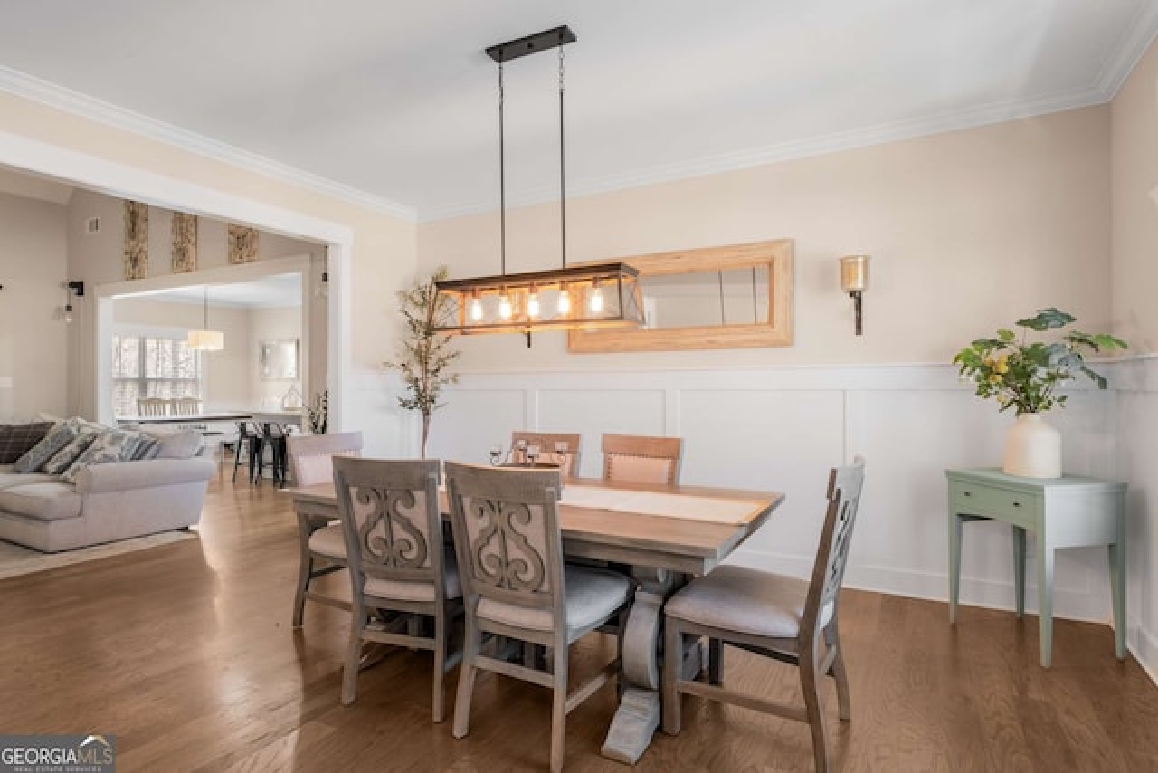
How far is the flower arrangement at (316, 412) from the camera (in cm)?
545.7
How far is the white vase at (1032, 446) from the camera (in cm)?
294.1
